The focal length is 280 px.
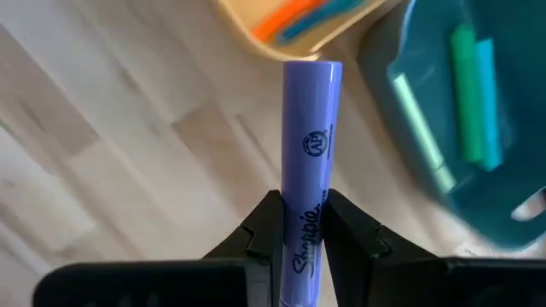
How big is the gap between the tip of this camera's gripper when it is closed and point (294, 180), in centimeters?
2.3

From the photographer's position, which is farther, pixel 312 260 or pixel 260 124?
pixel 260 124

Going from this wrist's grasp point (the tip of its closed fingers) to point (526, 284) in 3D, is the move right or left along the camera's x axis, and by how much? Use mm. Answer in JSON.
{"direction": "right", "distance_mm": 22}

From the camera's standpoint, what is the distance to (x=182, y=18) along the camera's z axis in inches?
7.83

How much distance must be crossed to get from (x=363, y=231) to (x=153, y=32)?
0.198m

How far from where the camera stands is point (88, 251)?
20.8 cm

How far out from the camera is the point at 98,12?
7.32 inches

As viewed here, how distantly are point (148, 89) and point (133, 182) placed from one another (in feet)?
0.234

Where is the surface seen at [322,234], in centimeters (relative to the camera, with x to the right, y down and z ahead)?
(1.5, 2.8, 9.5)

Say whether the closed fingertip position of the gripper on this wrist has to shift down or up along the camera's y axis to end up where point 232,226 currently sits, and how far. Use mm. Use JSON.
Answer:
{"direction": "down", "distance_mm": 43}

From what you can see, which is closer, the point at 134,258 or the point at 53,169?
the point at 53,169

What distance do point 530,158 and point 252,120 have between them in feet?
0.863

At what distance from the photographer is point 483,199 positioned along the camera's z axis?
0.251 metres

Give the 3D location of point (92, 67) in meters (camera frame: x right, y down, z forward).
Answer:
(-0.128, -0.059, 0.190)

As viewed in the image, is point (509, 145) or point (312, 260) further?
point (509, 145)

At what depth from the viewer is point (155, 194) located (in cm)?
21.4

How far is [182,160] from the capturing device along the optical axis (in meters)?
0.215

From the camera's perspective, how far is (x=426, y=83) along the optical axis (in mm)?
250

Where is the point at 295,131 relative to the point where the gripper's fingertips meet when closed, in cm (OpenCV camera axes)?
(-0.5, -2.5, -2.4)

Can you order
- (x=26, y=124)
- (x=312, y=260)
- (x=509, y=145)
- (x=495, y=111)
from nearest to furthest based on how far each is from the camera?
(x=312, y=260) → (x=26, y=124) → (x=495, y=111) → (x=509, y=145)

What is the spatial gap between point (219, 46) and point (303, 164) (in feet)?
0.513

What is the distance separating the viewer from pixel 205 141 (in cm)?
21.7

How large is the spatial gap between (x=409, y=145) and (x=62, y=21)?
26.8cm

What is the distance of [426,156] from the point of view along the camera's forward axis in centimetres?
21.1

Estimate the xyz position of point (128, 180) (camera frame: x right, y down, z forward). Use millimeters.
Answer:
(-112, 20, 207)

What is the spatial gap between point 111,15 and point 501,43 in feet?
1.045

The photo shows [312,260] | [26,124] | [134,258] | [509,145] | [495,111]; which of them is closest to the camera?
[312,260]
